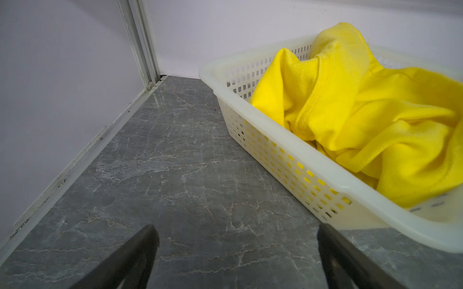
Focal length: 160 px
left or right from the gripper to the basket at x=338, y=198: Right
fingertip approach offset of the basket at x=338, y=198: 38 mm
